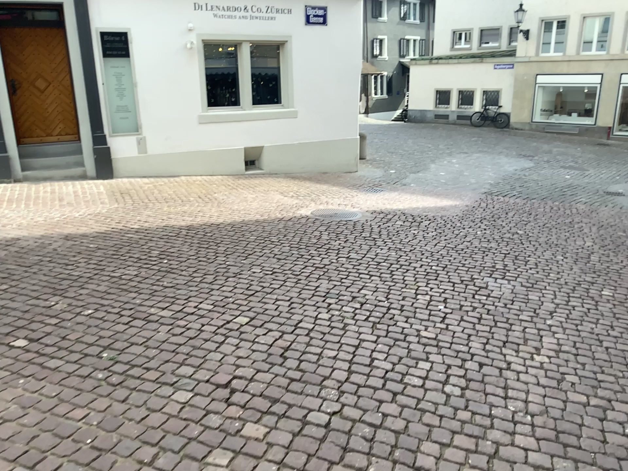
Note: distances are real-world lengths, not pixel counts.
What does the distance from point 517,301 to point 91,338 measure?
126 inches

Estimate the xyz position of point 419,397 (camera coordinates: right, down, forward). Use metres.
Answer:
(0.58, 0.85, 2.74)

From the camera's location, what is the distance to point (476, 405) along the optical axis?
2.70m

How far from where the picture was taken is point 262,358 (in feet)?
10.1

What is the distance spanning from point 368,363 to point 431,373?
369 mm

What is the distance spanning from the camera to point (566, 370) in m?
3.12

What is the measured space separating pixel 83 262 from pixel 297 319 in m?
2.27

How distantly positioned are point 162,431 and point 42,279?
2495 mm

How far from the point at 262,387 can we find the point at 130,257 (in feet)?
8.84

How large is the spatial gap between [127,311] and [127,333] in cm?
38

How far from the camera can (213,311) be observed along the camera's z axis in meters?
3.74

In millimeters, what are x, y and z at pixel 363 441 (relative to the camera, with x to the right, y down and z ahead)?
(246, 932, 2357)

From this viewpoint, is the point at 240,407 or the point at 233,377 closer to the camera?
the point at 240,407

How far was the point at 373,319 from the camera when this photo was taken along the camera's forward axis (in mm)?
3732

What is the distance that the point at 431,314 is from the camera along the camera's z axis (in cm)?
388

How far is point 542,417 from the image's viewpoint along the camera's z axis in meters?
2.63

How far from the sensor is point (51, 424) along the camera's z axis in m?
2.35

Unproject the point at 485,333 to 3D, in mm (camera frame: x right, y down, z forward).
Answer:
(1218, 674, 3582)

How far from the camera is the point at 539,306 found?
13.6ft
